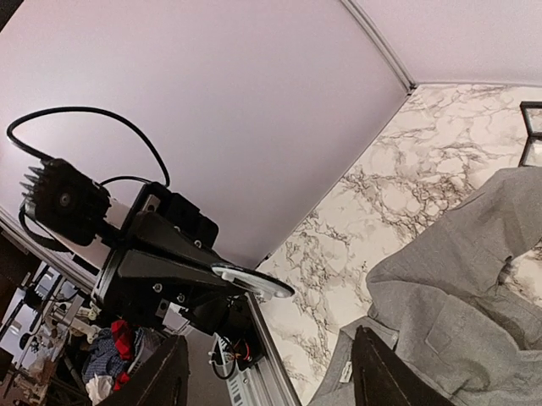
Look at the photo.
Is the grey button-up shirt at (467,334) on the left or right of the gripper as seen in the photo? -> right
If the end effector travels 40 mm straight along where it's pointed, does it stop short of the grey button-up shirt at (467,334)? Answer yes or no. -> Yes
